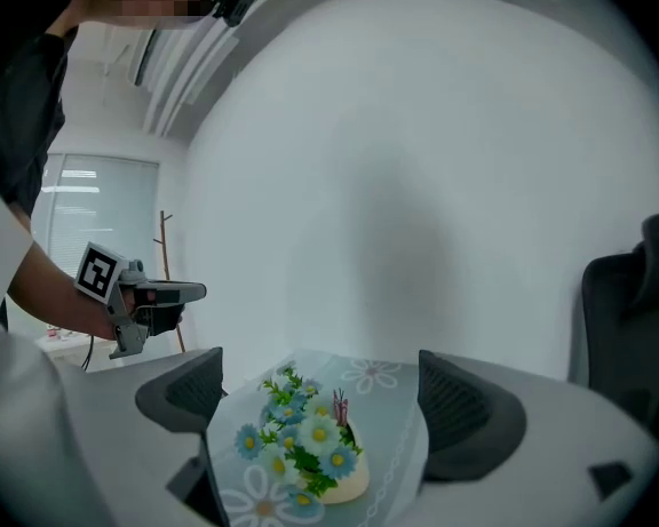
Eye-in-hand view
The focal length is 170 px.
Give the depth of the spot at pixel (433, 168) relative to the camera. 0.331 m
How far is the spot at pixel (422, 340) from where the picture was taken? 0.365 m
How far off is the spot at pixel (433, 168) from the spot at pixel (419, 312)? 0.330 m
What depth would a depth sensor at the camera report for the spot at pixel (419, 312)? 0.370 m
Guess how far the spot at pixel (204, 280) is from the lens. 0.985 m
